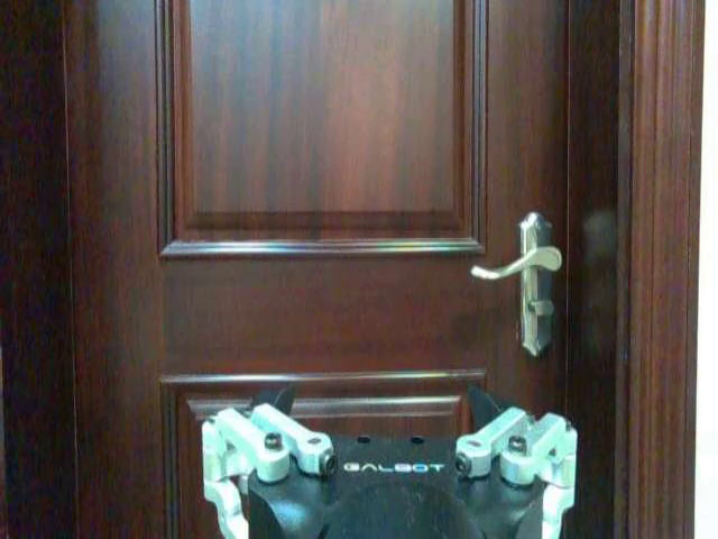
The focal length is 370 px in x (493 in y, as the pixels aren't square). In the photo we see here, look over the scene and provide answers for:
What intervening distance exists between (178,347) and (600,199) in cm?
58.4

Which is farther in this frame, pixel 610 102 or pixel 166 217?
pixel 166 217

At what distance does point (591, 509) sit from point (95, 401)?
683 millimetres

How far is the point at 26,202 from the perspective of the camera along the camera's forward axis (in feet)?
1.443

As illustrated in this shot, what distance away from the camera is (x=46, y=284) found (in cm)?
46.3

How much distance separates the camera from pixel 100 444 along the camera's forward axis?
51.2 cm

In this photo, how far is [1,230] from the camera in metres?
0.414

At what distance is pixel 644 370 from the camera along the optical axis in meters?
0.418

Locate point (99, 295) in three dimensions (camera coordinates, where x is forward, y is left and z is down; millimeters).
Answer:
(506, 370, 27)

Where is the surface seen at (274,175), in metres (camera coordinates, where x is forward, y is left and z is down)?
(0.518, 0.128, -0.100)

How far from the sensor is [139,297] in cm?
51.0

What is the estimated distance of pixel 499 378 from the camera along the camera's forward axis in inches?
21.01

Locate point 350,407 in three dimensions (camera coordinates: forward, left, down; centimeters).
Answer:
(53.1, 2.0, 14.9)

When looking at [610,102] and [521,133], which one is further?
[521,133]

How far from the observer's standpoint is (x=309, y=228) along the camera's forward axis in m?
0.520

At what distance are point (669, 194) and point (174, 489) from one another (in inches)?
27.35

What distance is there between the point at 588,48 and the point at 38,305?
0.746 meters

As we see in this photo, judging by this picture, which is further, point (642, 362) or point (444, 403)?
point (444, 403)

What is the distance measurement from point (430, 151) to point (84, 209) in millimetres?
484

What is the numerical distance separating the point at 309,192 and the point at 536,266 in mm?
326

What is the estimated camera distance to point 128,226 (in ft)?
1.665
